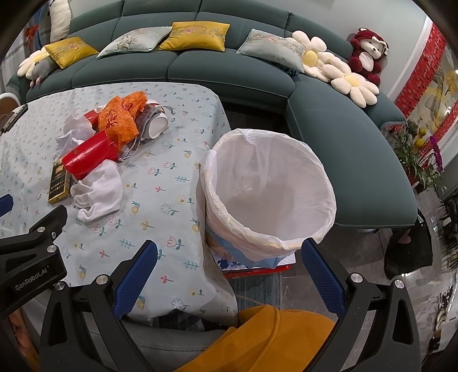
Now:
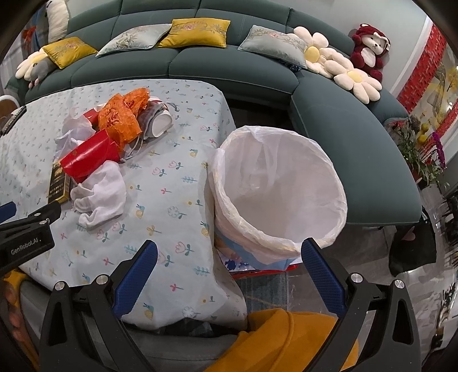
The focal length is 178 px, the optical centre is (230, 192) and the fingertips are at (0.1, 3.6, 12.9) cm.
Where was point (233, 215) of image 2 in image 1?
[221, 212]
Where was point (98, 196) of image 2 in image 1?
[96, 193]
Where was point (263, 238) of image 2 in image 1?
[249, 234]
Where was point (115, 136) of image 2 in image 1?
[113, 137]
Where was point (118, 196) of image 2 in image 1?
[115, 193]
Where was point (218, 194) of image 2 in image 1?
[208, 193]
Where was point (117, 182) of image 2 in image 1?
[115, 180]
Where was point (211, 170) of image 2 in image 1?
[203, 170]
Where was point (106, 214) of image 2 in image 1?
[103, 209]
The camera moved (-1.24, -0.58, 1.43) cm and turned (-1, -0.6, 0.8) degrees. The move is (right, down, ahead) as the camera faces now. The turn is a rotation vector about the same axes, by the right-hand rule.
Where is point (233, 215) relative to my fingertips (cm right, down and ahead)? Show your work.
Match in image 1: (221, 212)
Lens distortion: small
Corrected for the turn = (221, 212) rotated by (1, 0.6, -0.8) degrees = (223, 209)
Disparity in x = 223 − 233 = -10 px
Pixels from centre = 223 − 230 = -7 px
Depth = (focal length × move right − pixels from centre × move ahead) / disparity = (178 × (-1.24) − (-7) × 1.43) / (-10) = (-220.72 − (-10.01)) / (-10) = -210.71 / (-10) = 21.1 cm
Right of the camera = (x − centre x) × depth / focal length = (233 − 230) × 21.1 / 178 = 0.4 cm
Down from the camera = (y − centre y) × depth / focal length = (215 − 192) × 21.1 / 178 = 2.7 cm
From the fingertips = (right, down, depth) − fingertips = (0.4, 2.7, 21.1) − (0.1, 3.6, 12.9) = (0.3, -0.9, 8.2) cm
Between the fingers? no
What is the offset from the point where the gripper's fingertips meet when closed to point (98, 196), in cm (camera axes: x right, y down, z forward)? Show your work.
Match in image 1: (96, 193)
Lens distortion: too large to triangulate
Estimated depth ≈ 19.8 cm
Right of the camera ≈ -18.3 cm
Down from the camera ≈ 0.6 cm
From the fingertips = (right, down, depth) − fingertips = (-18.3, 0.6, 19.8) − (0.1, 3.6, 12.9) = (-18.4, -3.0, 6.9) cm
Between the fingers? no
